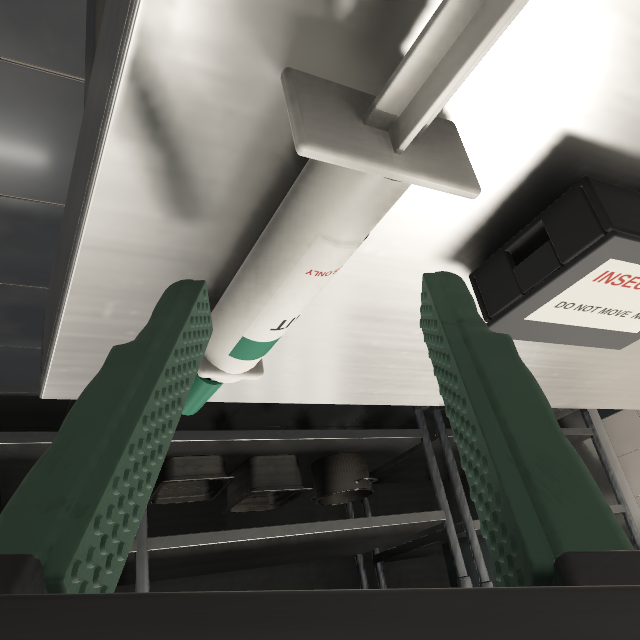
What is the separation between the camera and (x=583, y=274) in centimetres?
19.6

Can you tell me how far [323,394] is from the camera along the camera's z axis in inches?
12.62

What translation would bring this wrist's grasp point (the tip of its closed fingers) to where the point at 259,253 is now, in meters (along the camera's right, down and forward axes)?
(-0.016, -0.015, 0.003)

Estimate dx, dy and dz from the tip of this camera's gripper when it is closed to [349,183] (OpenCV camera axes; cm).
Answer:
(0.9, -2.8, -3.0)

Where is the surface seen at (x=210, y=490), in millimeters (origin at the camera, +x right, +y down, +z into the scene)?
(-433, 674, 2286)

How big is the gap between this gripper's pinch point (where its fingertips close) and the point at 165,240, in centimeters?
5.2

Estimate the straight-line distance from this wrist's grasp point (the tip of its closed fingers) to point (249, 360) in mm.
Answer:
50

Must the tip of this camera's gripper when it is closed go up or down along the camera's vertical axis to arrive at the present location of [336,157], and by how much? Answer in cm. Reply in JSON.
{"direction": "up", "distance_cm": 3.0}

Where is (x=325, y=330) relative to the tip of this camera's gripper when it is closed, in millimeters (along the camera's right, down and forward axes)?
(4, 10, 85)

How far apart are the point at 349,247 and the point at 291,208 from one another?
0.74 inches

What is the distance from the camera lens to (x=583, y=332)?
24.2cm

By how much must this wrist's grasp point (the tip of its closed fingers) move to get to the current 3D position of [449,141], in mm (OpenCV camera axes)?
(35, -41, -18)

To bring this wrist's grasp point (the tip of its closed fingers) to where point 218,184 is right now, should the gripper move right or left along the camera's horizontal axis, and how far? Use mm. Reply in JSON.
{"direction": "left", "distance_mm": 27}

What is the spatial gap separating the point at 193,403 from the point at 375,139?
6.06 inches

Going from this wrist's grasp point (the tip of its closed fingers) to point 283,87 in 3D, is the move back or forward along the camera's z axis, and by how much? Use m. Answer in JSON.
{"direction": "back", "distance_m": 0.036}

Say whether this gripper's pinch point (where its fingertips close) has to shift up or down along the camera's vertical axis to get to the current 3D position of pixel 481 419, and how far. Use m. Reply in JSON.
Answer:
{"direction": "down", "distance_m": 0.023}

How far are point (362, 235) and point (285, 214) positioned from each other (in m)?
0.022

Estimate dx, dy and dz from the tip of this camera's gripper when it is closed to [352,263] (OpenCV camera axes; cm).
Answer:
(1.3, -1.5, 4.3)

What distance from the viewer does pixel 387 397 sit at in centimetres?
34.3

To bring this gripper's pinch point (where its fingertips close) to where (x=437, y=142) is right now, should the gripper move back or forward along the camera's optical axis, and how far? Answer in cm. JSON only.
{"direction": "back", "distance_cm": 2.1}
